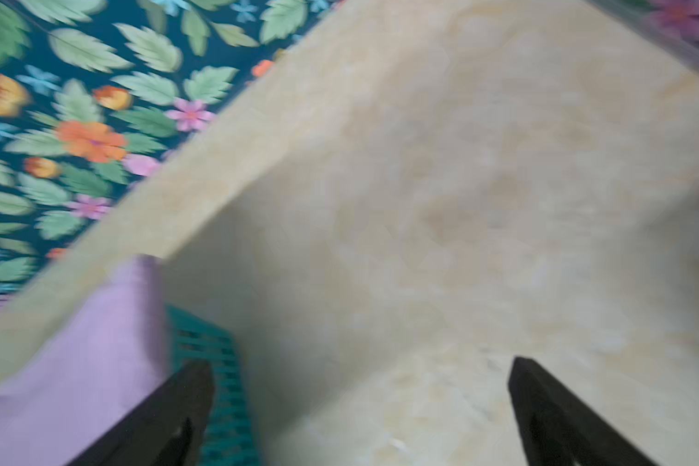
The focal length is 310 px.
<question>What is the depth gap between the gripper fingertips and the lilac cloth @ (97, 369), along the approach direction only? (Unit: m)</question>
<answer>0.059 m.</answer>
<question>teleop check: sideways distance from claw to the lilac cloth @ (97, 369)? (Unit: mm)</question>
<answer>Left by 147 mm.</answer>
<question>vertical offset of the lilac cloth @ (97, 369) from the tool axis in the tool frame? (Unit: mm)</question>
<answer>Down by 76 mm.</answer>
